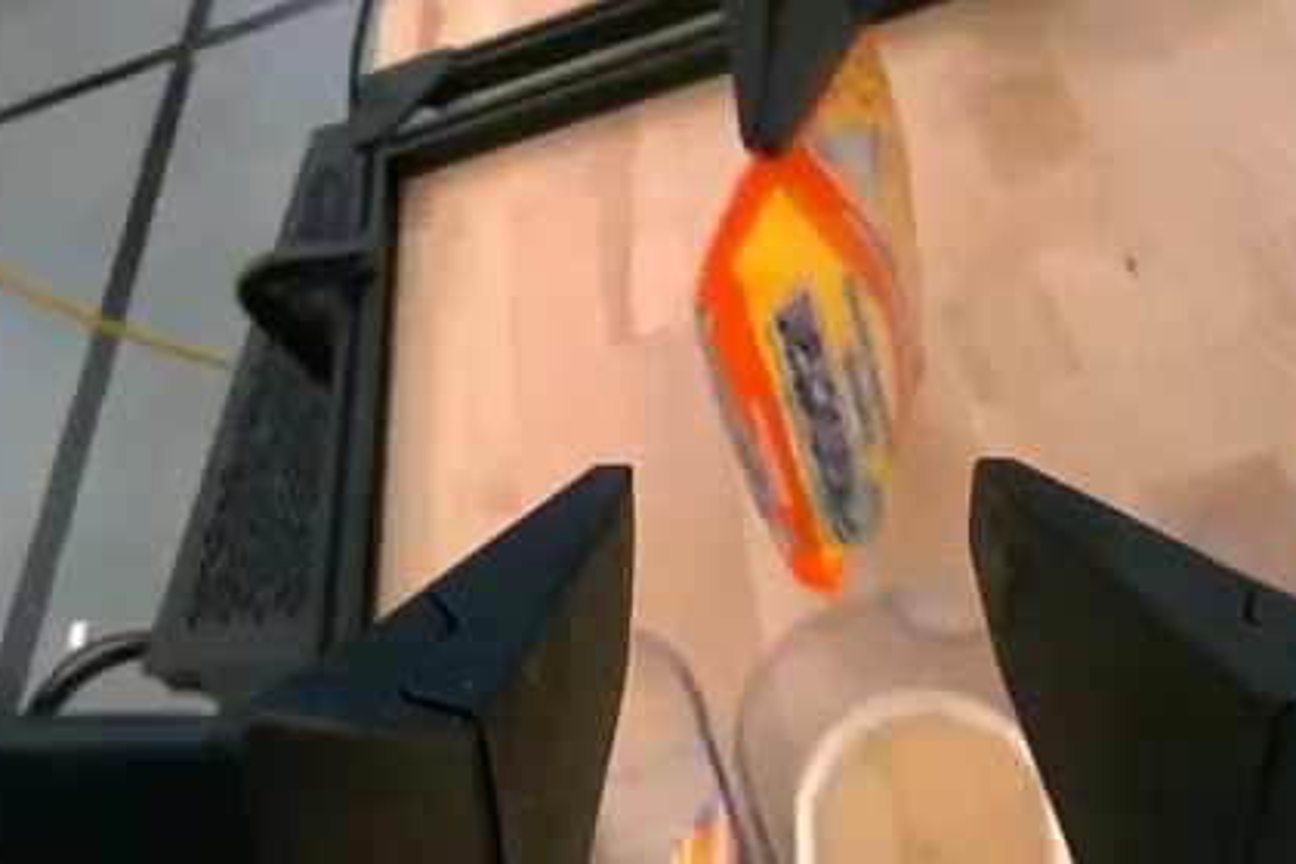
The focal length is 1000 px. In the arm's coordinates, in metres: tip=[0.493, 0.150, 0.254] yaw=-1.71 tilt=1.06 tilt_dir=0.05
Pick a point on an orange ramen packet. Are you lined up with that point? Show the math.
Orange ramen packet: pixel (806, 294)
Where the gripper would land if lowered vertically: (953, 797)
Error right in the picture ≈ -0.012 m
Error up in the picture ≈ 0.100 m
Picture right, in the arm's axes = (cos(yaw), sin(yaw)) = (cos(-1.71), sin(-1.71)) = (-0.139, -0.990)
Picture up, in the arm's axes = (-sin(yaw), cos(yaw)) = (0.990, -0.139)
Move = error right * picture right + error up * picture up = -0.012 * (-0.139, -0.990) + 0.100 * (0.990, -0.139) = (0.101, -0.002) m
Target = tip + move = (0.493, 0.150) + (0.101, -0.002) = (0.594, 0.148) m
Distance to move = sqrt(0.101^2 + (-0.002)^2) = 0.101 m
Lined up (within 0.02 m)? 0.101 >= 0.02, so no
